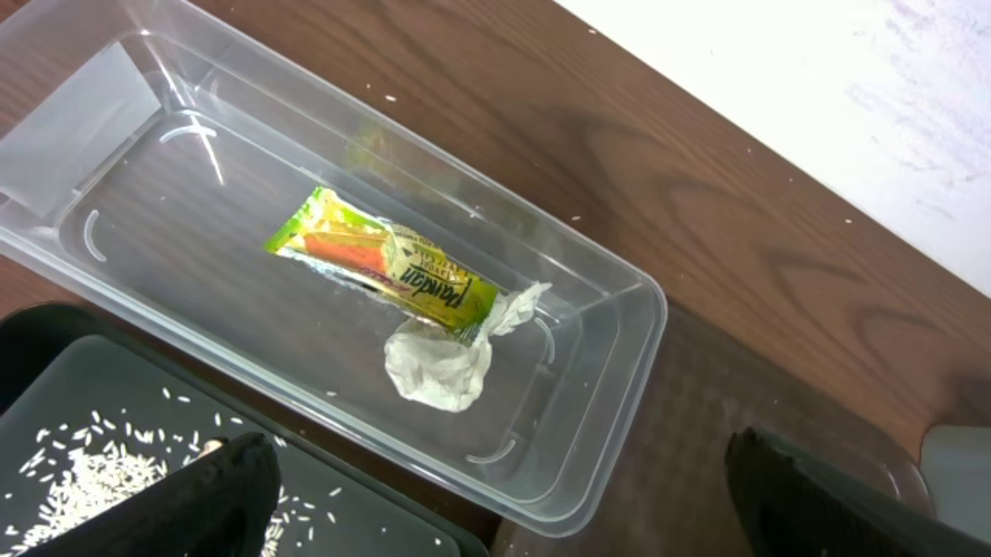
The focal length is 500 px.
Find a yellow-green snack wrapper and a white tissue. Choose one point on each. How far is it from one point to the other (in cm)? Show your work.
Yellow-green snack wrapper: at (356, 246), depth ≈ 30.1 cm
White tissue: at (435, 365), depth ≈ 28.4 cm
Difference in the image plane ≈ 8.4 cm
Depth difference = 30.1 - 28.4 = 1.7 cm
Distance = sqrt(difference in the image plane^2 + depth difference^2) = sqrt(8.4^2 + 1.7^2) = 8.6 cm
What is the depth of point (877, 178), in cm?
42.8
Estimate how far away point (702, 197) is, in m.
0.41
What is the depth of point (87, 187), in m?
0.29
